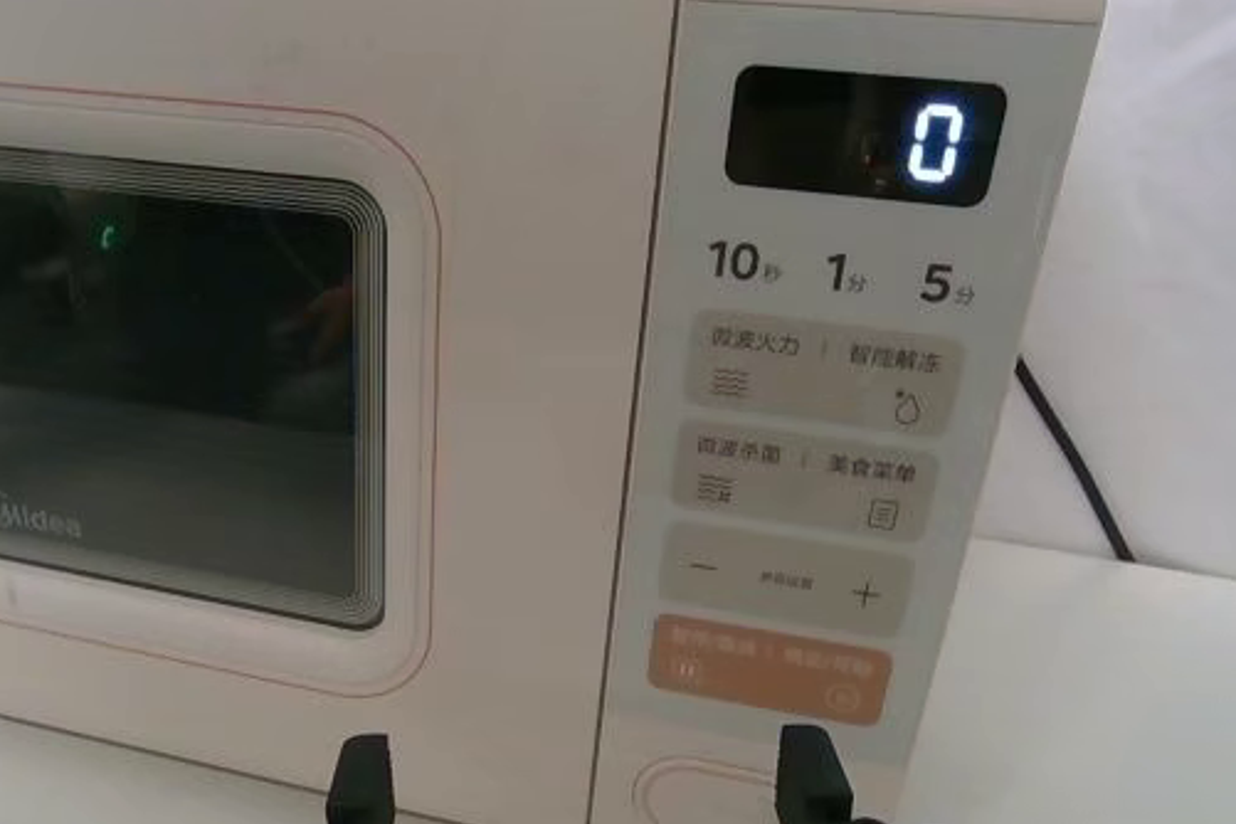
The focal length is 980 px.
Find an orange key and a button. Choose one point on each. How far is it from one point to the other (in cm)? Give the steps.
Orange key: pixel (758, 674), depth ≈ 24.7 cm
Button: pixel (724, 810), depth ≈ 26.5 cm
Offset in the image plane ≈ 4.2 cm
Depth offset = 26.5 - 24.7 = 1.8 cm
Total distance = sqrt(offset in the image plane^2 + depth offset^2) = sqrt(4.2^2 + 1.8^2) = 4.6 cm
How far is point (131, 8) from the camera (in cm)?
22.1
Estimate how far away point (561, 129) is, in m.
0.210
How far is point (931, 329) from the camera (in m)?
0.207
